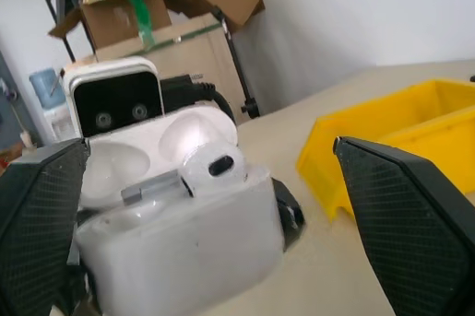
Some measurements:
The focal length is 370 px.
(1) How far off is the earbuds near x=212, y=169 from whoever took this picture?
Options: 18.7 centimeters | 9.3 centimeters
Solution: 9.3 centimeters
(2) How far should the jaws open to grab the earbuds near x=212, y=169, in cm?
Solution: 1.7 centimeters
